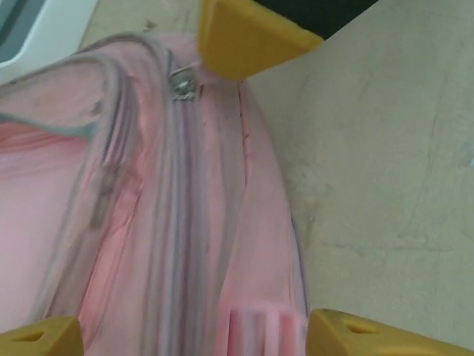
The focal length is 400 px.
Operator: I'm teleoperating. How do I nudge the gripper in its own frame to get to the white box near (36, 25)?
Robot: left: 17.3 cm, up: 3.8 cm, forward: 39.4 cm
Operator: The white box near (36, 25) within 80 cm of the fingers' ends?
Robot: yes
